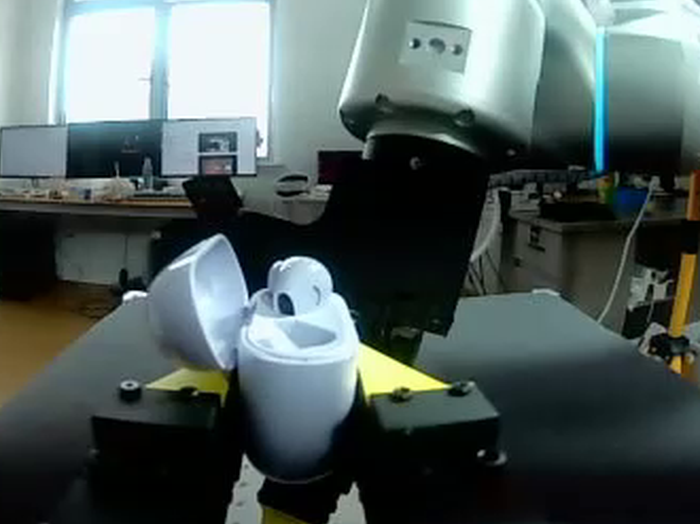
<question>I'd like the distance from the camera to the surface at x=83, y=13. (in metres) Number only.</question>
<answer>2.46</answer>
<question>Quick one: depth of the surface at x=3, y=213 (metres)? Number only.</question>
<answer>2.32</answer>
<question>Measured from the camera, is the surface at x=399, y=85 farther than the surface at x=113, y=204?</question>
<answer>no</answer>
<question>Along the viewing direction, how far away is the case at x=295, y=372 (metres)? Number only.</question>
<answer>0.09</answer>
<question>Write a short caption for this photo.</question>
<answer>Robot gripper holding an open earbud case</answer>
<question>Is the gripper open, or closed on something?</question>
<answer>Closed on something</answer>
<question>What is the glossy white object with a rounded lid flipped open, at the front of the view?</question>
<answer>It is a charging case for wireless earbuds.</answer>
